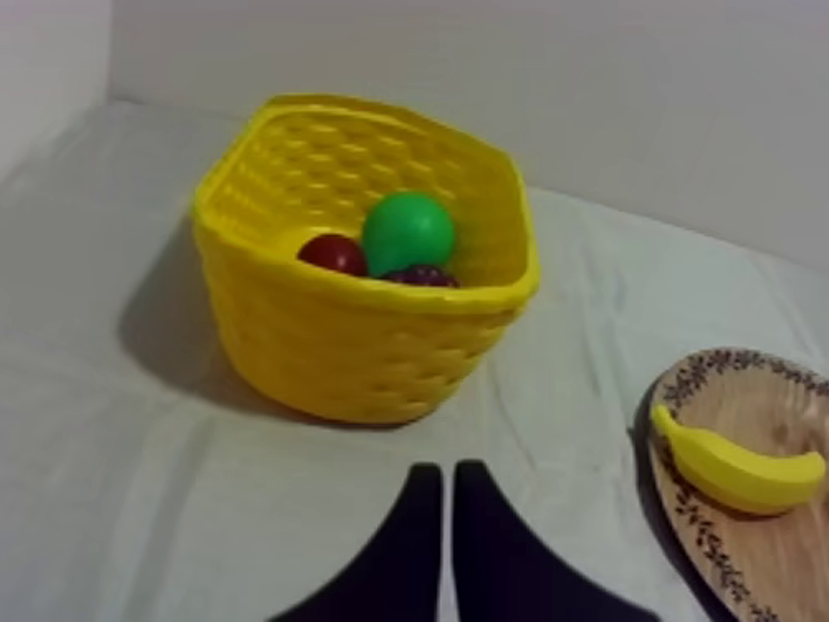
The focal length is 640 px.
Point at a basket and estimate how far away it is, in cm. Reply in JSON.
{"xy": [356, 348], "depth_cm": 30.3}
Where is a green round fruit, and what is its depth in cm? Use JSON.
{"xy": [407, 232], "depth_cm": 42.5}
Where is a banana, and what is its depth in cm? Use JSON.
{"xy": [737, 467], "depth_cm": 34.8}
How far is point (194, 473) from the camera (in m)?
0.312
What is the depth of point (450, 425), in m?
0.378
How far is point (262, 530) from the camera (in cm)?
29.5
